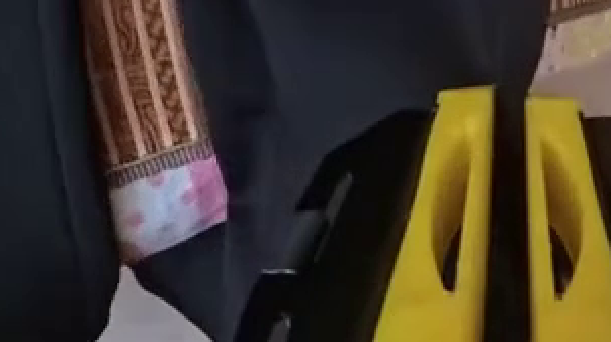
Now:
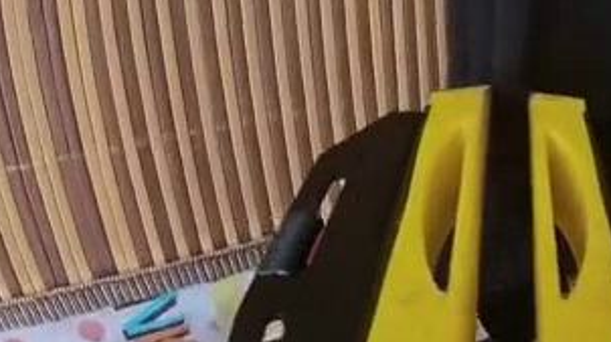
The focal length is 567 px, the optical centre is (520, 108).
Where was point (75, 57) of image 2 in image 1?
out of view
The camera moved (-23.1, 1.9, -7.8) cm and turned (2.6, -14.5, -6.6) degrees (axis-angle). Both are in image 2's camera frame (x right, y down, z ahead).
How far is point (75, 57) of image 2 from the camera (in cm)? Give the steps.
Match in image 1: out of view, so can't triangulate
Depth ≈ 12.4 cm
